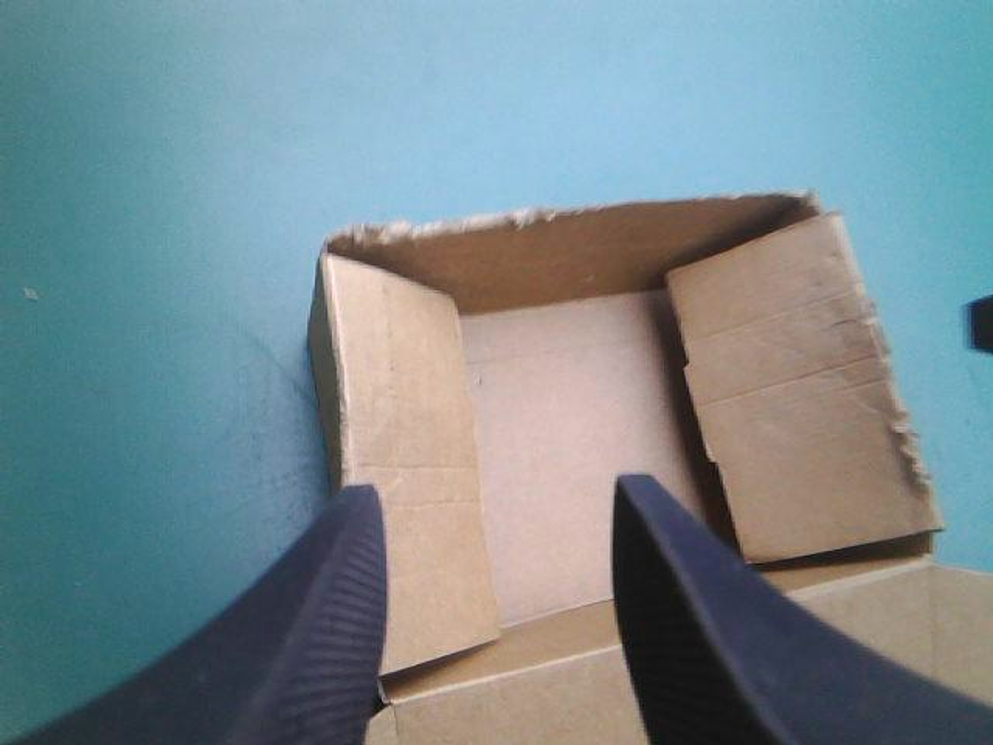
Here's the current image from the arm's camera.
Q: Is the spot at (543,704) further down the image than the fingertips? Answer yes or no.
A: yes
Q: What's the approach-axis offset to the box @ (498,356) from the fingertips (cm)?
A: 33.4 cm
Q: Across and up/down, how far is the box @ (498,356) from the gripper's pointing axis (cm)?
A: 0.6 cm to the right and 10.7 cm down
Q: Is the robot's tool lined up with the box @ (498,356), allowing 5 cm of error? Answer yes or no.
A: no
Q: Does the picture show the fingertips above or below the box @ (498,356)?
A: below
